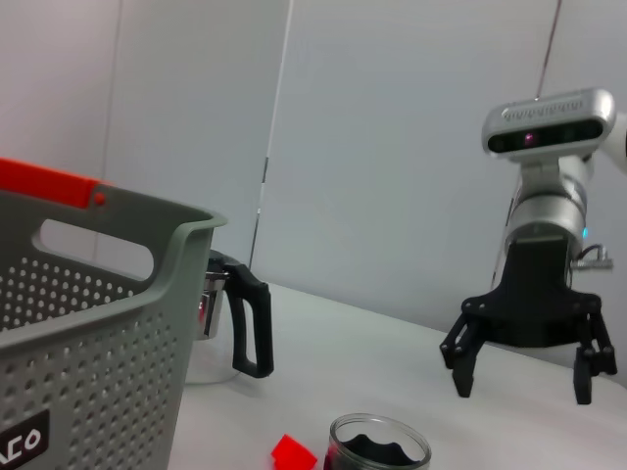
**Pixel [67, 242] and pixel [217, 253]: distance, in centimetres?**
16

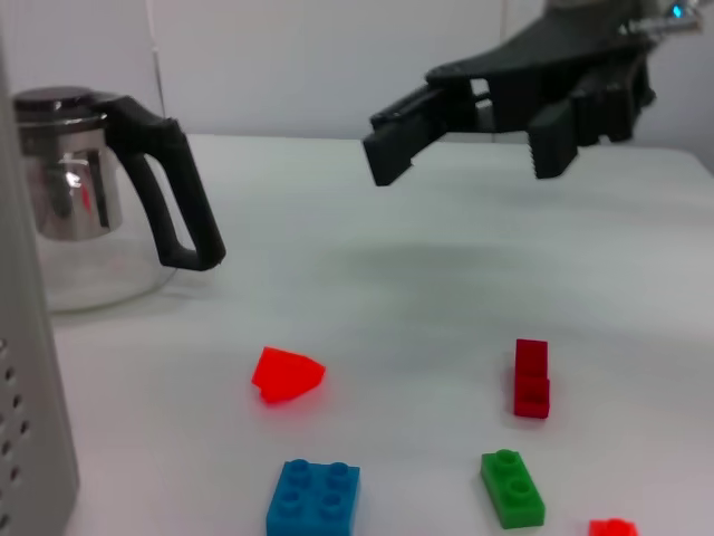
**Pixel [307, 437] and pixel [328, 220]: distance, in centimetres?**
27

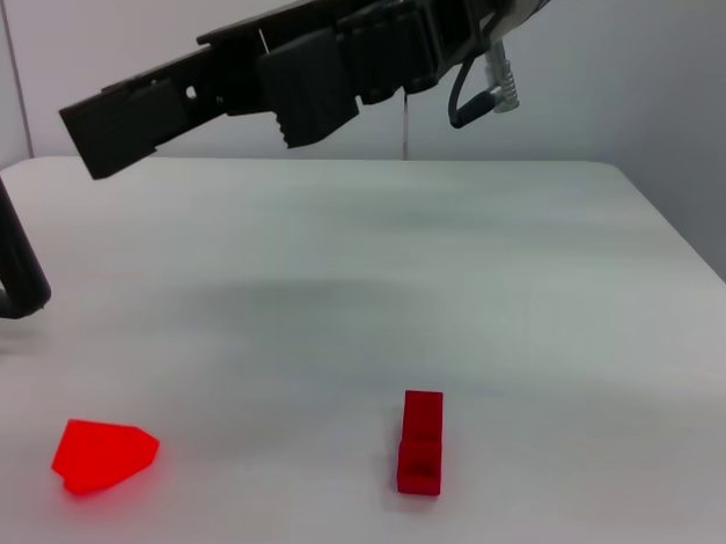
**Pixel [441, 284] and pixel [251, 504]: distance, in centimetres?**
21

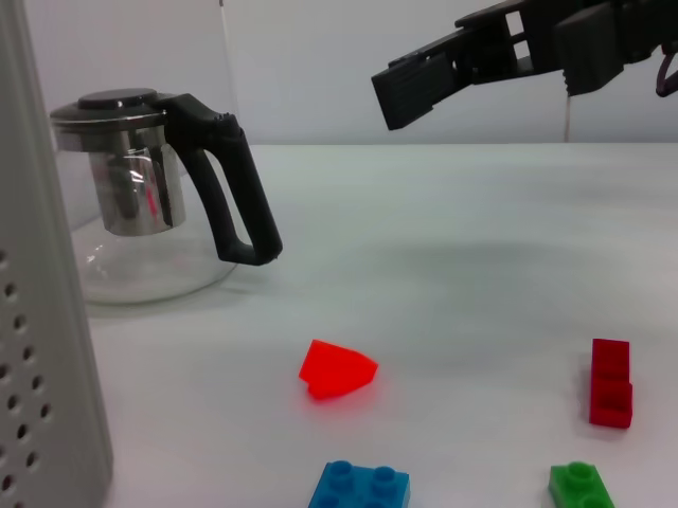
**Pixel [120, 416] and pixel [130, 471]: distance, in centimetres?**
4

